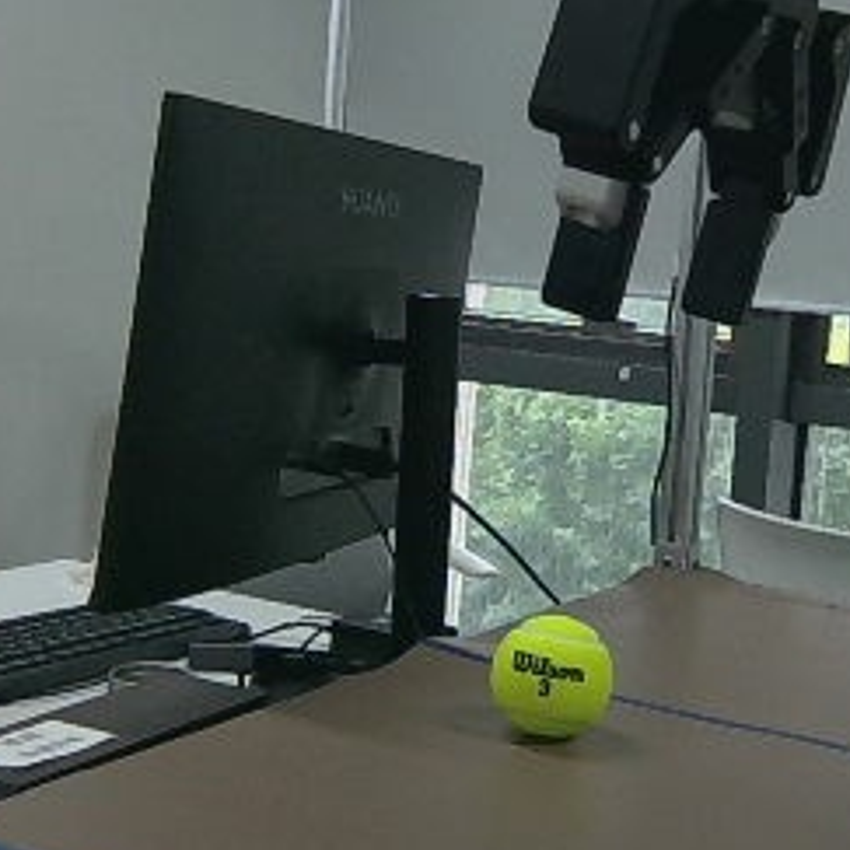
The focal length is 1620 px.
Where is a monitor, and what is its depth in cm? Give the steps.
Pixel: (292, 355)
Endpoints: (271, 570), (322, 129)
Size in pixels = √((322 − 271)² + (570 − 129)²) = 444 px
Actual size ≈ 31.2 cm
Distance = focal length × actual size ÷ size in pixels = 1620 × 31.2 ÷ 444 = 113.8 cm
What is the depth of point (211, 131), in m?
0.989
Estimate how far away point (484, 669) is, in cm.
103.2
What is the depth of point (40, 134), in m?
2.366
